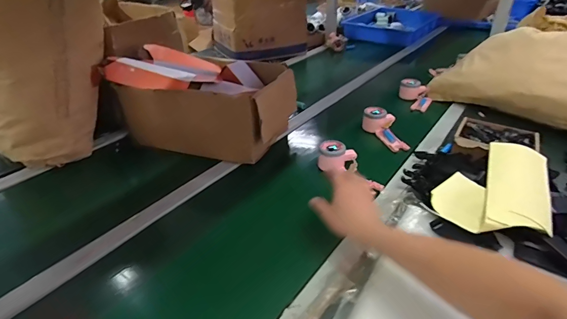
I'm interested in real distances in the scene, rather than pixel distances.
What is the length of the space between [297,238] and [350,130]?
36.6 centimetres

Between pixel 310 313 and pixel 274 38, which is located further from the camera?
pixel 274 38

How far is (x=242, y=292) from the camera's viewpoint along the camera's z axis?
725 millimetres

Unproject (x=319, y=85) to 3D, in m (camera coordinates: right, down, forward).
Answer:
(0.169, -0.349, 1.682)

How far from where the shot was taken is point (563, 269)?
1.711 ft

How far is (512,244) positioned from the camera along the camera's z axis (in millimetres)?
573

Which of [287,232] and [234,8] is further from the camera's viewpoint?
[234,8]

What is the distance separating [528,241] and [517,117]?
528 millimetres

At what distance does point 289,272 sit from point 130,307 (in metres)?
0.311

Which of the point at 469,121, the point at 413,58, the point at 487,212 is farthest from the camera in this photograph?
the point at 413,58

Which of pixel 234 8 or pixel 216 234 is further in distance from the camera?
pixel 234 8

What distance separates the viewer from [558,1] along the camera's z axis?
217.9 centimetres

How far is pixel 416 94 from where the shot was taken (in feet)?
3.622

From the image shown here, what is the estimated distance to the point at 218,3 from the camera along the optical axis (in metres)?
1.458

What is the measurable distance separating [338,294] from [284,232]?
0.294 metres

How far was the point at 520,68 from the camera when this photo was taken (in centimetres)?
92.6

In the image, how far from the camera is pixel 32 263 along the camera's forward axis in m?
0.764

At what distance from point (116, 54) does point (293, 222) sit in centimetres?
60.2

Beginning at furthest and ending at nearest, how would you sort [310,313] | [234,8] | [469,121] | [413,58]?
[413,58] → [234,8] → [469,121] → [310,313]

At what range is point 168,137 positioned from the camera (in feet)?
2.742

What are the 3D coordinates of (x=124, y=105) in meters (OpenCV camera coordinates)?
(-0.370, -0.126, 0.829)

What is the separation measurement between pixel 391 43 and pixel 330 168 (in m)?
1.145

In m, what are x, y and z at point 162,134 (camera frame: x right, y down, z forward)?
(-0.286, -0.058, 0.839)
